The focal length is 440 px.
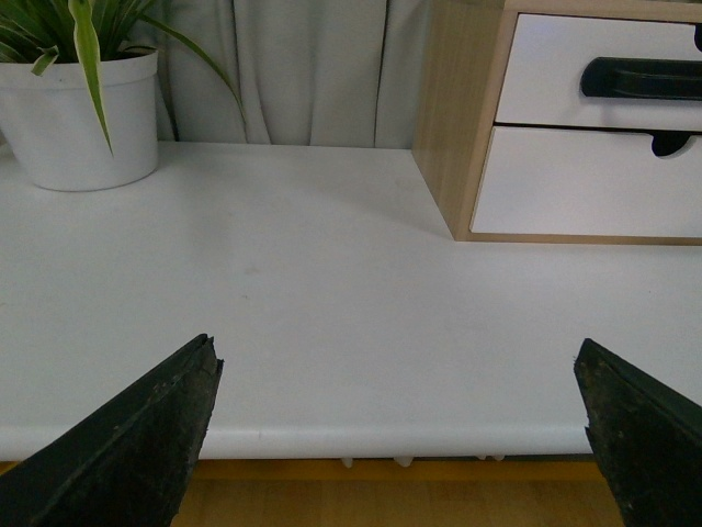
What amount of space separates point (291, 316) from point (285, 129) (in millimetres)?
395

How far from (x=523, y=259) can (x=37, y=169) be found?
505mm

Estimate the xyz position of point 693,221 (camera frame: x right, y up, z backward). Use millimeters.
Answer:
(335, 47, -423)

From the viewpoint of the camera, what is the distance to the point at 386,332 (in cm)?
31.9

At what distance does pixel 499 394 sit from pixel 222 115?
0.53 m

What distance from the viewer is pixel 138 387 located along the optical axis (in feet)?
0.26

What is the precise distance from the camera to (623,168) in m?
0.39

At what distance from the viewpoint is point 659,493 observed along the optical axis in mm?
75

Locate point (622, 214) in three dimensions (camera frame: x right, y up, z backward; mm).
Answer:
(260, 52, -415)

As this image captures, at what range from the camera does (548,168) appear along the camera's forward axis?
0.39 m

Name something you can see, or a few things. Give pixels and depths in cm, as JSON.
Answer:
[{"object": "drawer", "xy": [547, 71], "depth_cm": 34.0}]

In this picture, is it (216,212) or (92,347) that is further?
(216,212)

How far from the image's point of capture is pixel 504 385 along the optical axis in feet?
0.92

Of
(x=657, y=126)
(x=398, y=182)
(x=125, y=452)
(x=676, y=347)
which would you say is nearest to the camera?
(x=125, y=452)

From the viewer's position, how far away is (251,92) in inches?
23.39

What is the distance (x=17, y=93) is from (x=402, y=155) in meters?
0.45

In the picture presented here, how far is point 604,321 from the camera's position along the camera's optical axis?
342 millimetres

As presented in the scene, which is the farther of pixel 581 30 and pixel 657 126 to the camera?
pixel 657 126
